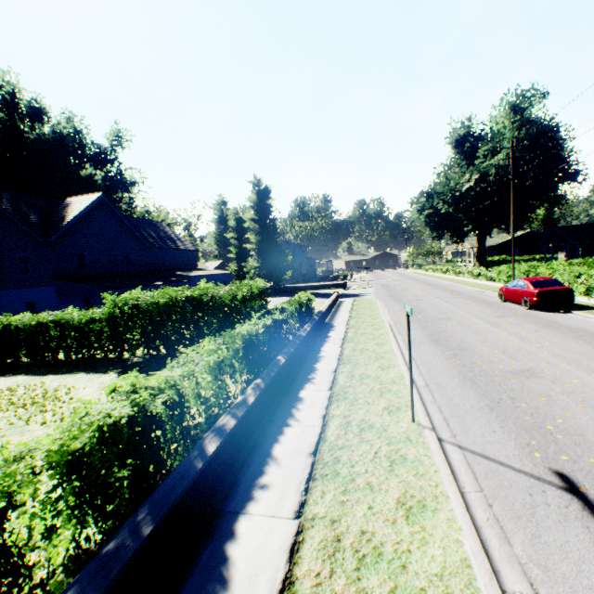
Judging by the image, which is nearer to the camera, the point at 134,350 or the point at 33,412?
the point at 33,412

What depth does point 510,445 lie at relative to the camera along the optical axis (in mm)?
5148

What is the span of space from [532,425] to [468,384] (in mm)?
2018

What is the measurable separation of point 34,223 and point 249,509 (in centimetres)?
2770

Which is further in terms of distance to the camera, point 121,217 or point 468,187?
point 468,187

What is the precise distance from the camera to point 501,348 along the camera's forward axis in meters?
10.2

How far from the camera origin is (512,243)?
81.4 feet

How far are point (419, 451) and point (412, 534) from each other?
1659mm

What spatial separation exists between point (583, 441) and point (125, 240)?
3328cm

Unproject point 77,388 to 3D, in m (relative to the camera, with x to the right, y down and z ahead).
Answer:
(-7.29, 3.04, 9.87)

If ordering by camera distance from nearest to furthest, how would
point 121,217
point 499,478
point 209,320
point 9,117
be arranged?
point 499,478, point 209,320, point 121,217, point 9,117

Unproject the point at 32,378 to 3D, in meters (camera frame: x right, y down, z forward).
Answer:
(-10.20, 3.13, 11.44)

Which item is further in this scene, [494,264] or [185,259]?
[494,264]

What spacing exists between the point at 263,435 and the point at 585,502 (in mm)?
4900

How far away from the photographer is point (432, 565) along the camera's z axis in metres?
3.16

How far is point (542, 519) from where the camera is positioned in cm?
371

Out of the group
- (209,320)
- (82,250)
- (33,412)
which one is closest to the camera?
(33,412)

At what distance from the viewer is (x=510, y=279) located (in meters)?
27.1

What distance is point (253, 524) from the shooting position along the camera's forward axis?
12.7ft

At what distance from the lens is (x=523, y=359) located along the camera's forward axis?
9.05 m

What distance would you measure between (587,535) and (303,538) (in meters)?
3.31

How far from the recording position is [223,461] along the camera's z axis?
473 centimetres

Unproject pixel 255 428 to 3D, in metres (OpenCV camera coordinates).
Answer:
(-0.85, 2.71, 6.12)
